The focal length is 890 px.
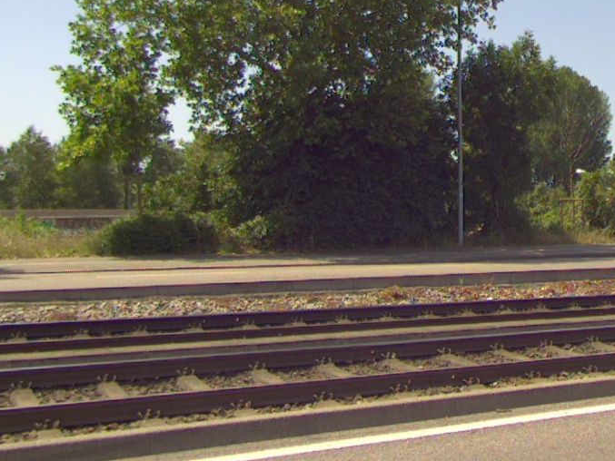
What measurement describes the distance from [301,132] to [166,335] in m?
18.7

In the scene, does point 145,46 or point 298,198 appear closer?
point 145,46

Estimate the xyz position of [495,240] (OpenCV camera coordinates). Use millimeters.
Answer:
(6487, 319, 30242)

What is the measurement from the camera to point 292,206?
2872 cm

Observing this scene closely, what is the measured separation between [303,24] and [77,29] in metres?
6.41

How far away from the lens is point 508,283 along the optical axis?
1462 cm

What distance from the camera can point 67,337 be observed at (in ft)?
30.9

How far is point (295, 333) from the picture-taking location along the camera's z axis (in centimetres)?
937

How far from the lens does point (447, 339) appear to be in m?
9.36

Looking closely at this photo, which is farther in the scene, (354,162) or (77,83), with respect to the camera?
(354,162)

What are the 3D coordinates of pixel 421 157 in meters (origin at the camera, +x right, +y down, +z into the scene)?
(3.99, -2.45, 30.84)

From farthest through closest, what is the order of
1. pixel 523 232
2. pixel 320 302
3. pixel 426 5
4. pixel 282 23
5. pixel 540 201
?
pixel 540 201 → pixel 523 232 → pixel 426 5 → pixel 282 23 → pixel 320 302

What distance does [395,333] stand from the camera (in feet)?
31.8

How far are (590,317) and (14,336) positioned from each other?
21.6 ft

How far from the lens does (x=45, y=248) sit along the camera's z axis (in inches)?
972

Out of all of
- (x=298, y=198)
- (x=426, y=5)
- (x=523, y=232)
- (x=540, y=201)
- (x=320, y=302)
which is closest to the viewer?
(x=320, y=302)

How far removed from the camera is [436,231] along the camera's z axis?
30.8 meters

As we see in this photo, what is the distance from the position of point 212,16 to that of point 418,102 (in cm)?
718

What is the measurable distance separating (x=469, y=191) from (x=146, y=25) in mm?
12728

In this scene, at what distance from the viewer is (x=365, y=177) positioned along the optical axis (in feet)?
94.7

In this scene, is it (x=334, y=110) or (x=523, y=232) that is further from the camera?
(x=523, y=232)

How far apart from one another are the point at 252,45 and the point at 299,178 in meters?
4.22

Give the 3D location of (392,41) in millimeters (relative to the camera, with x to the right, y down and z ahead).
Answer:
(2570, -5462, 26526)
